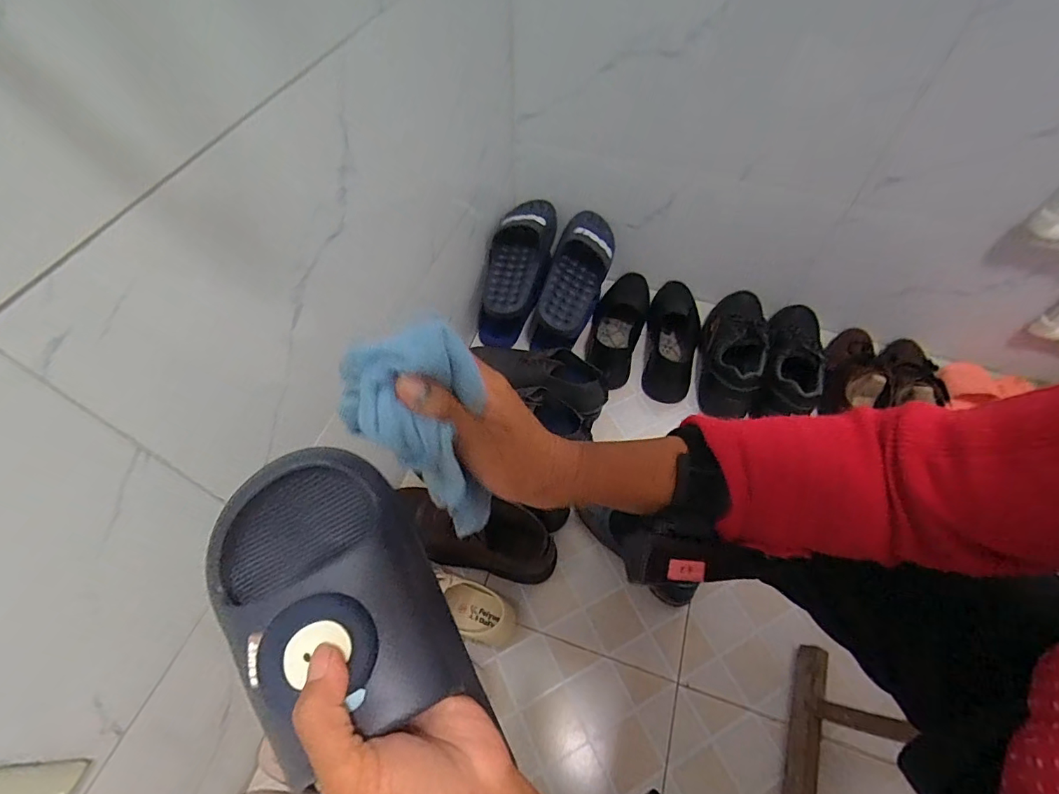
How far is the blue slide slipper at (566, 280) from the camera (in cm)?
90.3
